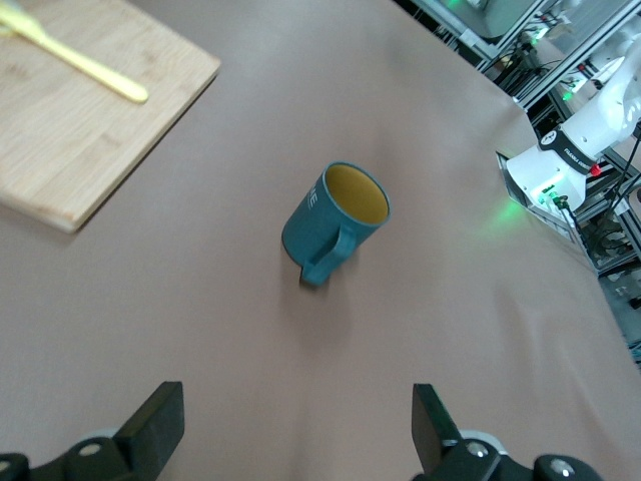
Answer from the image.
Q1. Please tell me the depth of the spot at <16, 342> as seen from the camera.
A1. About 0.251 metres from the camera.

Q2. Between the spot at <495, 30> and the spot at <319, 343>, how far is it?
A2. ~2.279 metres

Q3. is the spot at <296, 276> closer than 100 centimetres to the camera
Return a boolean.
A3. True

